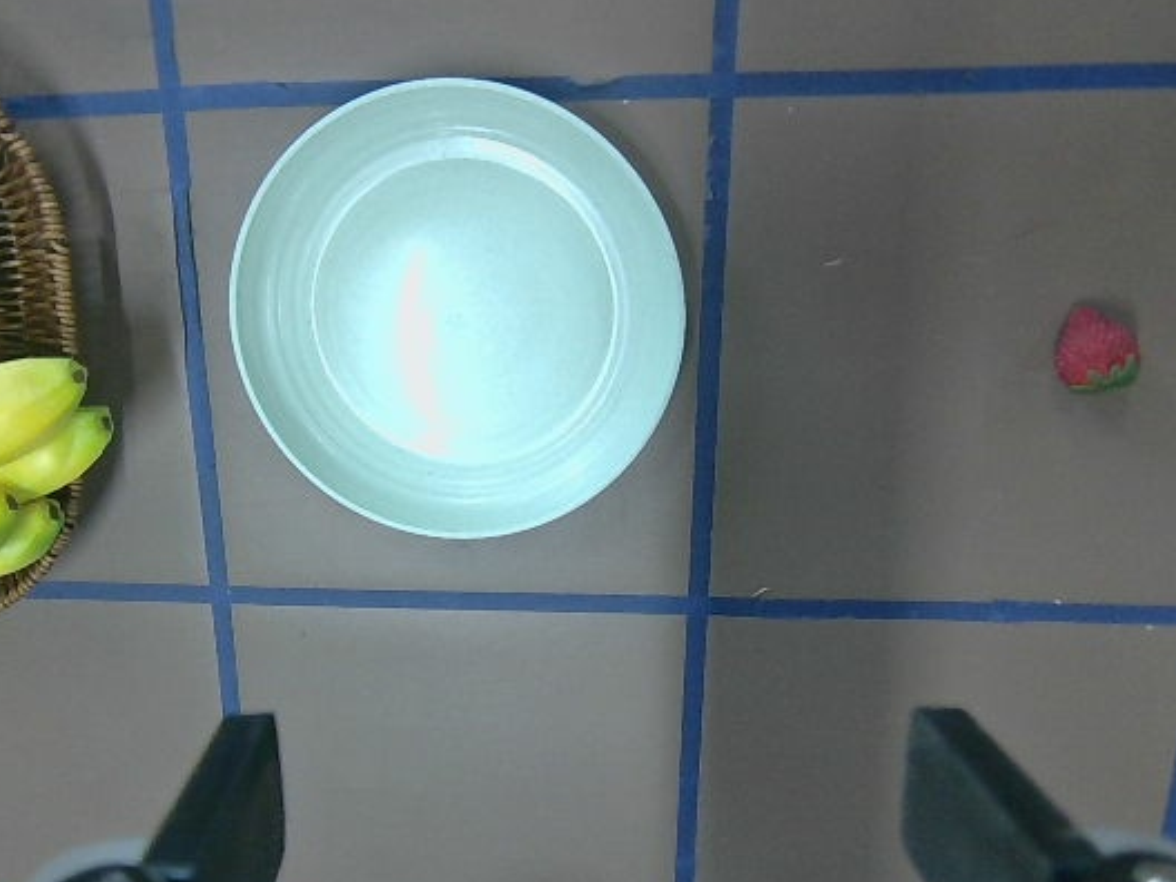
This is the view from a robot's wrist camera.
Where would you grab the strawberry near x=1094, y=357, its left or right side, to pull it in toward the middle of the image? left
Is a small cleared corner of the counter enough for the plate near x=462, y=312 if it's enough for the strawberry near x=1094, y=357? no
